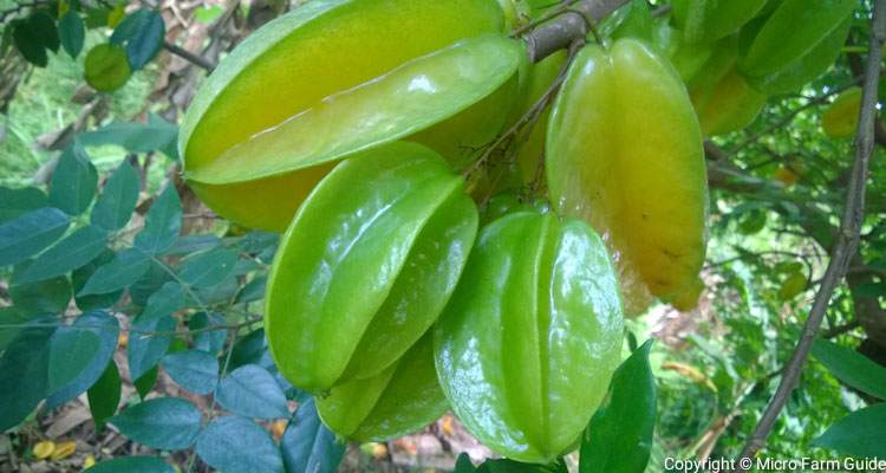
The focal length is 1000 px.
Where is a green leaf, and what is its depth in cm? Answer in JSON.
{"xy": [134, 135], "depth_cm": 58.9}
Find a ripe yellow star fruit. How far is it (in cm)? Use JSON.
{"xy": [631, 167], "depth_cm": 38.2}
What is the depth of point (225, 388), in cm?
40.0
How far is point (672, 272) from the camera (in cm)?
40.0
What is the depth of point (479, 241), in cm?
36.4
